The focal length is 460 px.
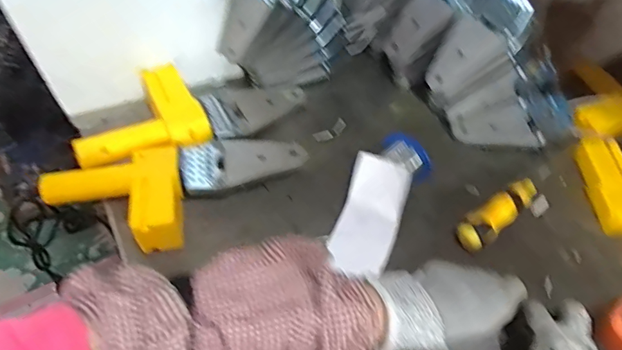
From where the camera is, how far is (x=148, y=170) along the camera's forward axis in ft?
1.587

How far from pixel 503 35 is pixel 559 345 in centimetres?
35.1

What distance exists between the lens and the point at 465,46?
0.553 meters

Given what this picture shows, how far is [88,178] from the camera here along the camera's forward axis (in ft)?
1.608

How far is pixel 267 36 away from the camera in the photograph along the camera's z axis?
545 mm

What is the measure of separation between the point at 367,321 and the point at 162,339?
138mm

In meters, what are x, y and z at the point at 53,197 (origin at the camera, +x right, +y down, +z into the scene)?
(-0.274, 0.024, 0.487)

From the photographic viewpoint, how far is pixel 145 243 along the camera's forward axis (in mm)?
452

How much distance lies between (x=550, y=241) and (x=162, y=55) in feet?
1.687

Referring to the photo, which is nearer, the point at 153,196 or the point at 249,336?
the point at 249,336

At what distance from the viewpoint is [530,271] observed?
0.463m

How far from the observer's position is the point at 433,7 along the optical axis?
1.855 feet

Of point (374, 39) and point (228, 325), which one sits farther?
point (374, 39)

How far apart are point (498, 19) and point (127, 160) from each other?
1.490 feet

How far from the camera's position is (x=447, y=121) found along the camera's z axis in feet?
1.908

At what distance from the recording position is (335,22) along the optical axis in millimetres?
583

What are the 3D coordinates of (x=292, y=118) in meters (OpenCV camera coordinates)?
(-0.023, -0.073, 0.594)

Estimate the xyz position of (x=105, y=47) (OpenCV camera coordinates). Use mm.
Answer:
(-244, -151, 543)

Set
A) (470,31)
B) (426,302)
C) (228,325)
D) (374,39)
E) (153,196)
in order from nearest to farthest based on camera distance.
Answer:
(228,325) → (426,302) → (153,196) → (470,31) → (374,39)

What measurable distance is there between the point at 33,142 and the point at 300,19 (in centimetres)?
37.6

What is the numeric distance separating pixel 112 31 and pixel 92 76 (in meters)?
0.068

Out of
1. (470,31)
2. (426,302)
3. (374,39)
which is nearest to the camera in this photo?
(426,302)

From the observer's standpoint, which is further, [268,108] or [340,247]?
[268,108]
